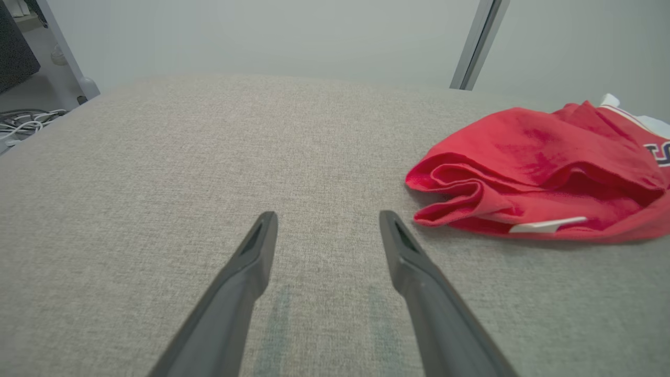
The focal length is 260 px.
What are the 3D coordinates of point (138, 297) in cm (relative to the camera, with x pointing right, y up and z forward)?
(-10.3, -5.1, 13.1)

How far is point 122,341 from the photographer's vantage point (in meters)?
0.12

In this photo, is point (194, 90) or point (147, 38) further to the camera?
point (147, 38)

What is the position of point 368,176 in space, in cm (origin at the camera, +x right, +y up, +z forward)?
(2.6, 1.9, 20.0)

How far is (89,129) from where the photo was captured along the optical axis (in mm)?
246

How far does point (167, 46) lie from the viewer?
1.991 feet

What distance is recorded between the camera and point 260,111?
0.27 metres

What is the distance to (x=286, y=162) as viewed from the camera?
207 millimetres

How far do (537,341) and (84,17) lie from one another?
0.96 metres

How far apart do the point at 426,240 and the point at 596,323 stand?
101 mm

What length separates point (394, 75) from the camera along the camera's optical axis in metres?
0.64

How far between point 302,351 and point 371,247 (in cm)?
6.8

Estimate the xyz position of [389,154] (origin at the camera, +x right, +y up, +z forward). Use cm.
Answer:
(4.7, 4.1, 22.3)

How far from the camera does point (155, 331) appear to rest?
121mm

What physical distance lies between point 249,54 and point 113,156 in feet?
1.70

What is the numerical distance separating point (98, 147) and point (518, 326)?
1.117 ft

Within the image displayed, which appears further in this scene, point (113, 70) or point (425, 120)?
point (113, 70)

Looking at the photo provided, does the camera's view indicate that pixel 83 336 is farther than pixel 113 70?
No

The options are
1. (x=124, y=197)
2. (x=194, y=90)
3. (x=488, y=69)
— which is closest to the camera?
(x=124, y=197)

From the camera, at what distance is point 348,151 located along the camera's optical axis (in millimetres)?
222

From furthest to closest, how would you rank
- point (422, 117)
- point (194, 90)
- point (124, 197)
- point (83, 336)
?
point (194, 90)
point (422, 117)
point (124, 197)
point (83, 336)

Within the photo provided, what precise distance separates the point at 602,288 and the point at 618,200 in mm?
74

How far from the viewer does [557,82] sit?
637mm
